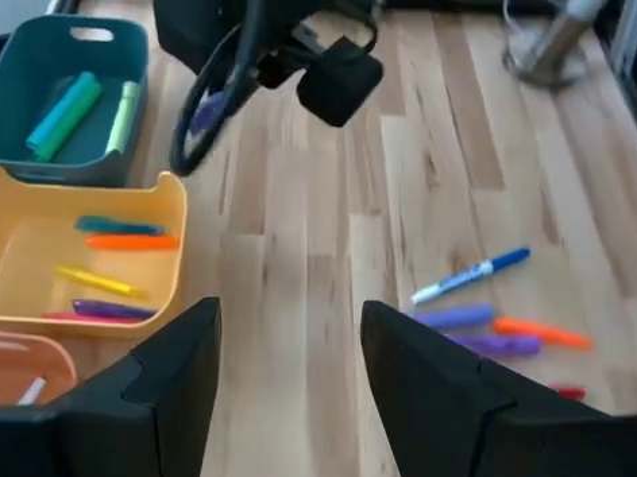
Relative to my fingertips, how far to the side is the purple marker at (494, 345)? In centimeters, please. Close to 19.8 centimeters to the right.
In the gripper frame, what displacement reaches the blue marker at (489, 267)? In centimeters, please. It's 21.4 centimeters to the right, 10.9 centimeters down and 29.8 centimeters forward in the gripper's frame.
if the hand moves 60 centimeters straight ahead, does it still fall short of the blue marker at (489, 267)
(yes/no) No.
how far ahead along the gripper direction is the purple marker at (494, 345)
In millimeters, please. Approx. 237 millimeters.
